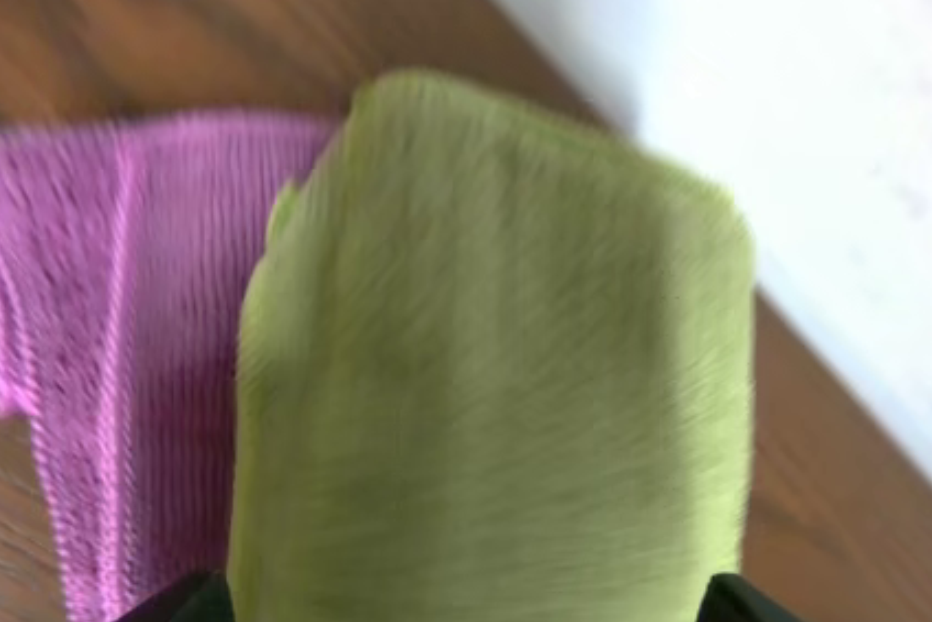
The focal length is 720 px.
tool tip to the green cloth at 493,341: 3 inches
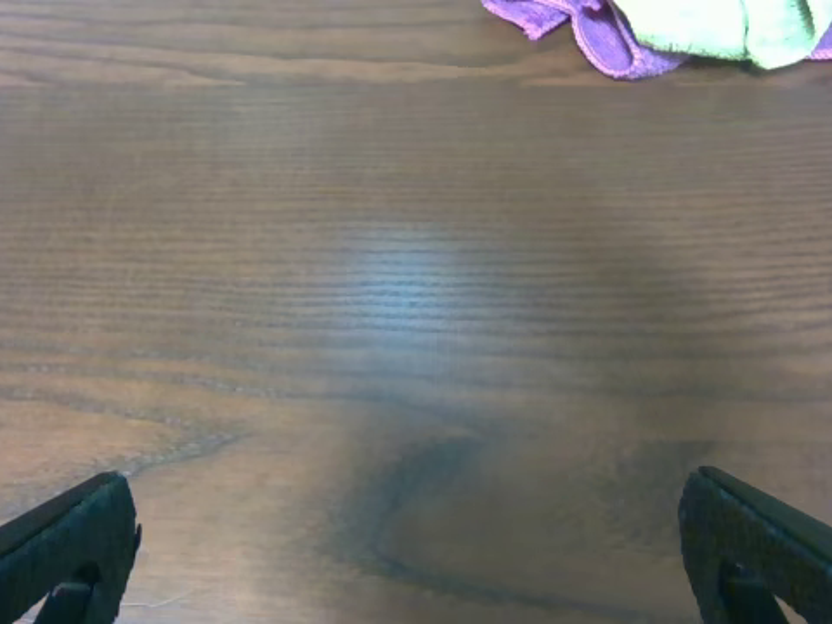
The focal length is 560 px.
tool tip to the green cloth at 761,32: 12 inches
